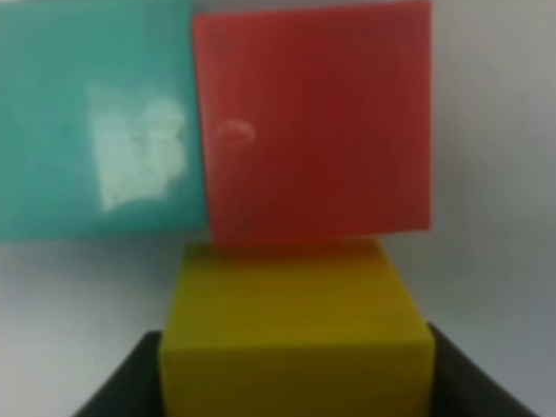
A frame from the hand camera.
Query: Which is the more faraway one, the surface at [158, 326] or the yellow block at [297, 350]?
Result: The surface at [158, 326] is the farther one.
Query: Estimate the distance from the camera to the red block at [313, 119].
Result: The red block at [313, 119] sits about 106 millimeters away.
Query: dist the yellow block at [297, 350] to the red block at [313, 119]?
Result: ~38 millimeters
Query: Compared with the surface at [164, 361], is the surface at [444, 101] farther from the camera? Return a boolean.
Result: True
